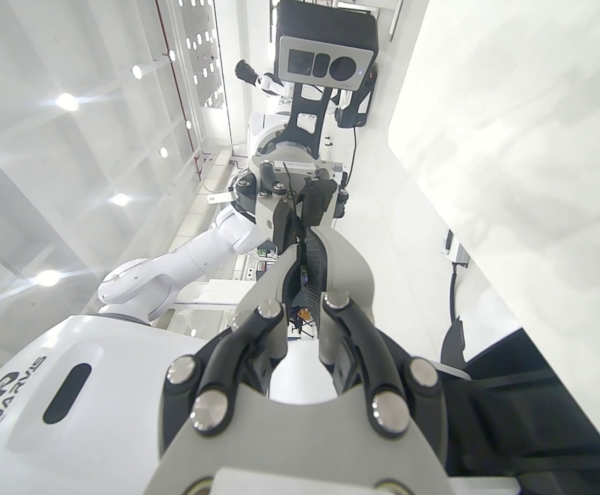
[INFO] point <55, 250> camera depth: 173.9 in
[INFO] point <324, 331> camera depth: 3.5 in
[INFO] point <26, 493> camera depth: 10.5 in
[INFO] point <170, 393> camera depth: 2.6 in
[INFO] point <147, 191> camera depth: 231.5 in
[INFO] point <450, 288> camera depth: 51.6 in
